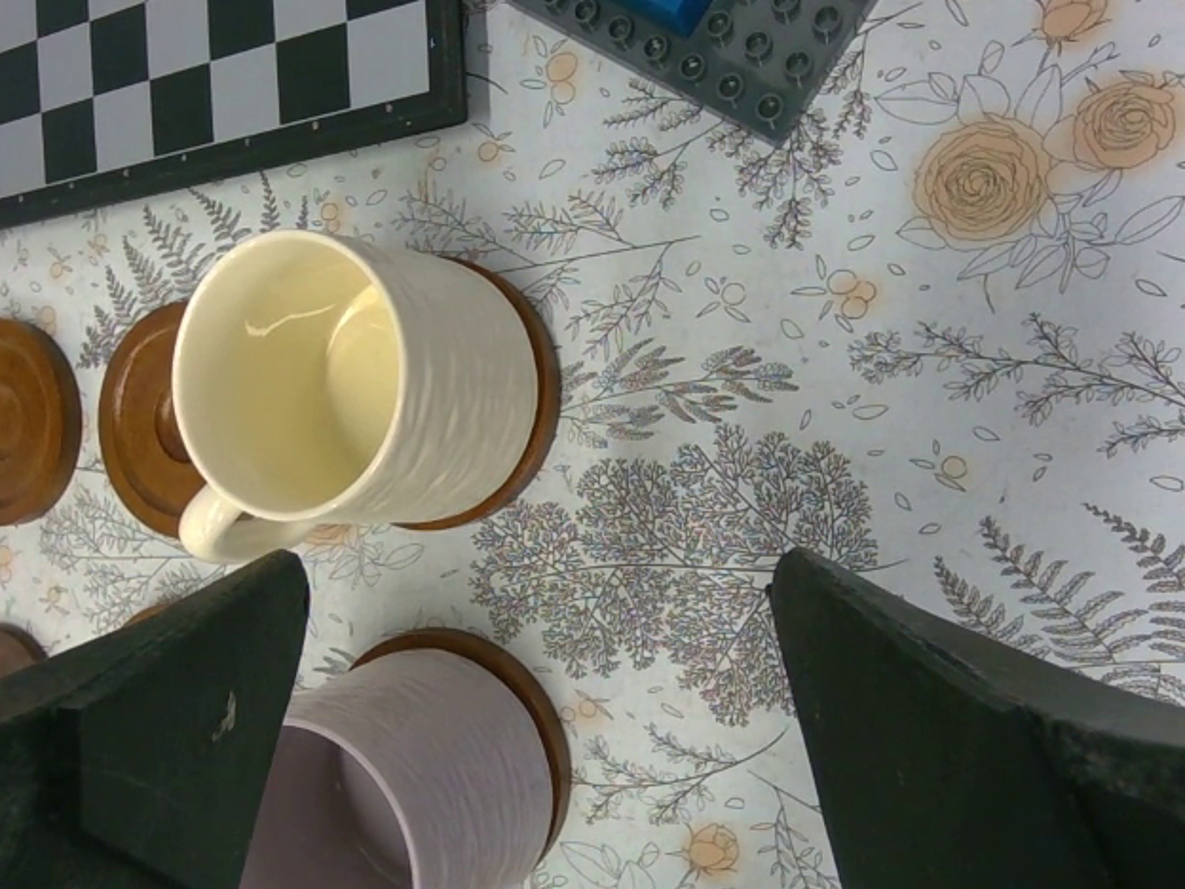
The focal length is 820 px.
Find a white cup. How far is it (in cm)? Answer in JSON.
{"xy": [354, 361], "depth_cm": 32.4}
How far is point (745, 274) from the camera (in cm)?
29.2
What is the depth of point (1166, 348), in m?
0.245
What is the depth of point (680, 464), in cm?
30.1
